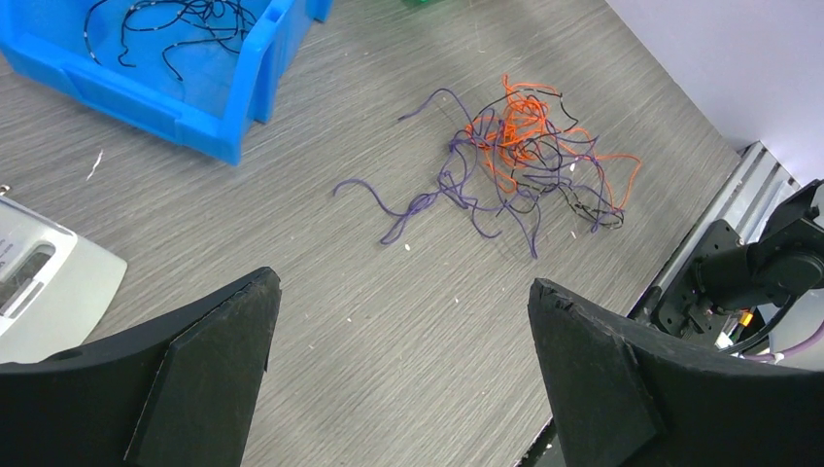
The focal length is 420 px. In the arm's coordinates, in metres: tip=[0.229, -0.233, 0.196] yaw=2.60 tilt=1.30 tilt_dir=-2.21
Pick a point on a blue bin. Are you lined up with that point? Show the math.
Blue bin: pixel (195, 122)
Where the gripper would land, going straight down: (323, 355)
Offset right in the image ≈ -0.105 m
Offset up in the image ≈ 0.138 m
Image right, in the arm's axes = (cos(yaw), sin(yaw)) = (cos(2.60), sin(2.60)) = (-0.857, 0.516)
Image up, in the arm's axes = (-sin(yaw), cos(yaw)) = (-0.516, -0.857)
Move = offset right · image right + offset up · image up = -0.105 · (-0.857, 0.516) + 0.138 · (-0.516, -0.857) = (0.019, -0.172) m
Target = tip + move = (0.229, -0.233) + (0.019, -0.172) = (0.248, -0.405) m
Length of the move = √(0.019² + (-0.172)²) = 0.173 m
Lined up (within 0.02 m)? 0.173 ≥ 0.02, so no
